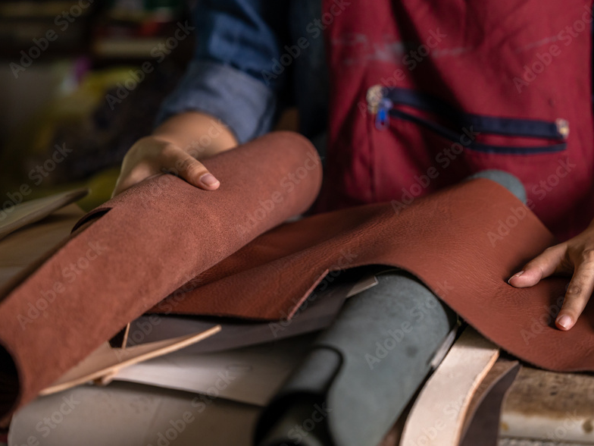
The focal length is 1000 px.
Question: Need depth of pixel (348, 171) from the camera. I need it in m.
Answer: I'd say 1.091 m.

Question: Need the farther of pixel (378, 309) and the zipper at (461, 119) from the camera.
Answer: the zipper at (461, 119)

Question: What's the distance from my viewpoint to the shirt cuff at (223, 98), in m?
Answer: Roughly 1.123 m.

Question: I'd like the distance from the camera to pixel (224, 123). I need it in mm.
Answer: That's 1111 mm.

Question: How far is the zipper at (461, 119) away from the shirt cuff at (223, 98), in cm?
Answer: ~27.0 cm

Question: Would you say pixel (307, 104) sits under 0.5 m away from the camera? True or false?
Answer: false

